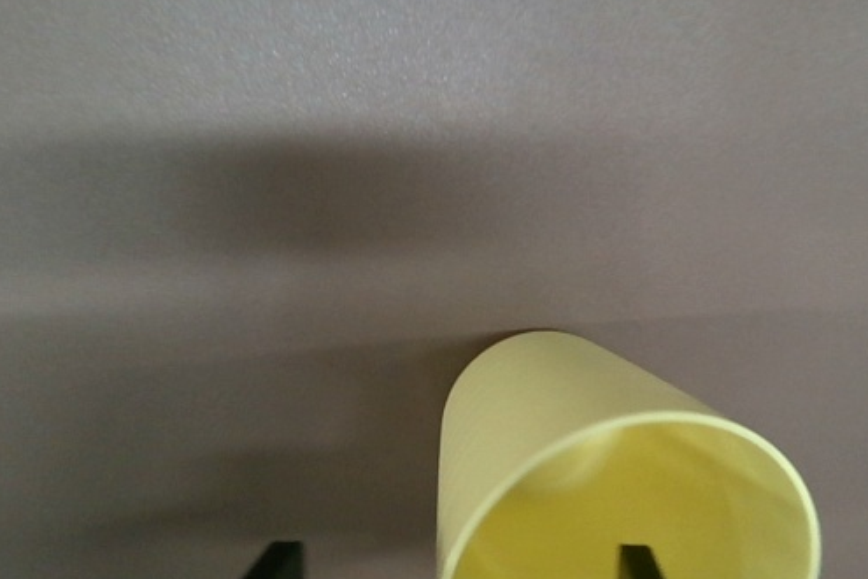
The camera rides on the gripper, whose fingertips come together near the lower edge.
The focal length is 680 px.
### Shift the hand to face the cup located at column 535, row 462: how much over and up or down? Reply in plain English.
Pointing the fingers straight at the cup calls for a shift of 1.6 centimetres to the right and 3.9 centimetres up.

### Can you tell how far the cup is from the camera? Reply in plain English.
From the viewpoint of this photo, the cup is 12.0 centimetres away.

